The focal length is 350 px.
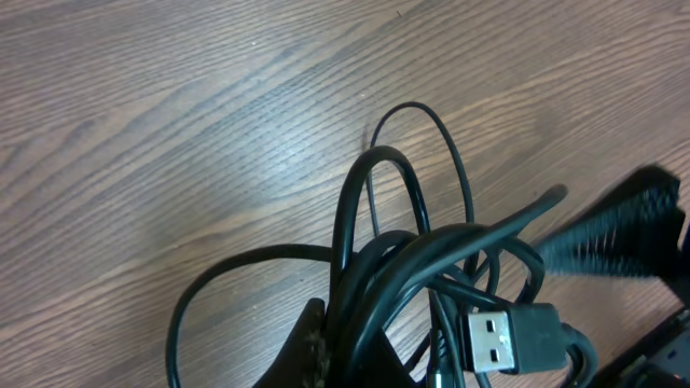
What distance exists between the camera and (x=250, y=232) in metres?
0.318

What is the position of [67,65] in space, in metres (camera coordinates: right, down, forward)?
(-0.224, -0.104, 0.278)

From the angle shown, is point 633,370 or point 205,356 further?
point 633,370

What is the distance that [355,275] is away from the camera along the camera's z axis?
9.0 cm

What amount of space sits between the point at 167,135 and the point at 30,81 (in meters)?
0.105

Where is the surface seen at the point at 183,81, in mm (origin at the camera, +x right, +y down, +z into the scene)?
(-140, -98, 302)

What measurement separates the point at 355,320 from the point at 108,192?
28.8cm

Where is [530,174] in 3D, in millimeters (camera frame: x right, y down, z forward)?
(213, -24, 402)

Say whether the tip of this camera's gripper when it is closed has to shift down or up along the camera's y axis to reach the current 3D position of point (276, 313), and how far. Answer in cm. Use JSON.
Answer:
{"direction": "down", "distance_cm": 7.6}

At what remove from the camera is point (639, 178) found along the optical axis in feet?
0.589

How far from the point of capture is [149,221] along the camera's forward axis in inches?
11.62

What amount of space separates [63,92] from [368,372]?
0.335 meters

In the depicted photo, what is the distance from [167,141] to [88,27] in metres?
0.108

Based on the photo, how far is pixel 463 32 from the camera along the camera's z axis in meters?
0.376

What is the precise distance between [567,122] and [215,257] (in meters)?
0.420

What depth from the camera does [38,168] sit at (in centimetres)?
27.4

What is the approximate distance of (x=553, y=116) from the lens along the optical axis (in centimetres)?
41.0

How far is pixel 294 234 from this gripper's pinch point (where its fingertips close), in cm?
23.8

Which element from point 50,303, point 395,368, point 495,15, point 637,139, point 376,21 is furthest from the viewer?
point 637,139

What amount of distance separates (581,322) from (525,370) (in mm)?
387

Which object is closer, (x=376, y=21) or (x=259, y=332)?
(x=259, y=332)

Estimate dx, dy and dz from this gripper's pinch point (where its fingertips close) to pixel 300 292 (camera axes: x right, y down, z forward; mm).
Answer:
(-42, 59, 236)

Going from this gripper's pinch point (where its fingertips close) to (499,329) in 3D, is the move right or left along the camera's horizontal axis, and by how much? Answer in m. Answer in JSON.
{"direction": "right", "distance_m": 0.056}

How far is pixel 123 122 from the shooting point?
0.289 meters

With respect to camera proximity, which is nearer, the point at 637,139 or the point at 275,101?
the point at 275,101

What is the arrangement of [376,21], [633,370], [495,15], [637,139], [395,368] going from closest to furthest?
1. [395,368]
2. [376,21]
3. [495,15]
4. [633,370]
5. [637,139]

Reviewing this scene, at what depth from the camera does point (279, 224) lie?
0.325 metres
